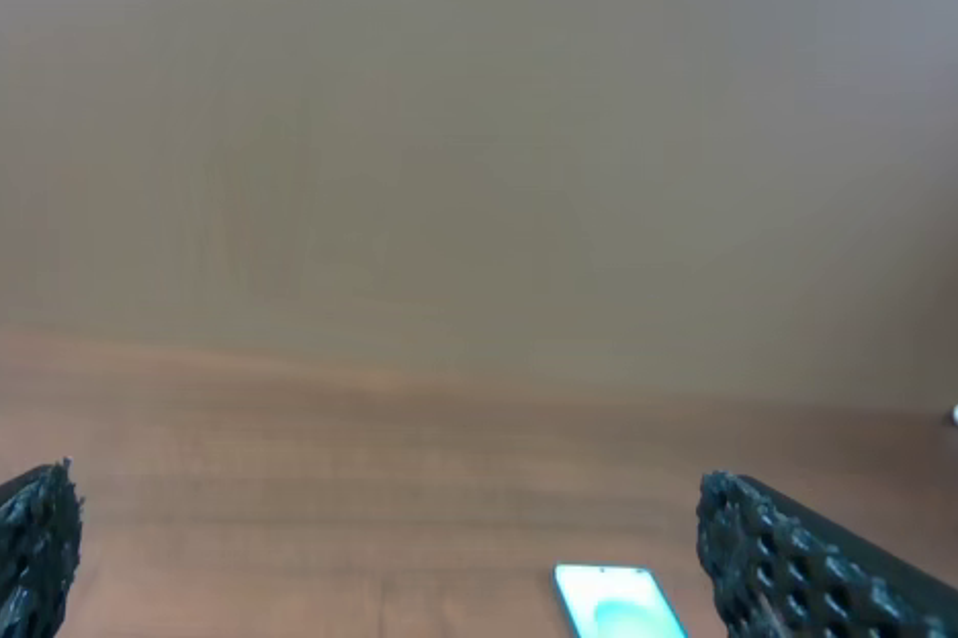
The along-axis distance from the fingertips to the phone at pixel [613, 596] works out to 21.1 cm.
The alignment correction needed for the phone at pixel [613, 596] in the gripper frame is 13.2 cm right and 29.2 cm down.
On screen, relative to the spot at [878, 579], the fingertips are higher.
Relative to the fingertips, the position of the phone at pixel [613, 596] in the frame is lower.
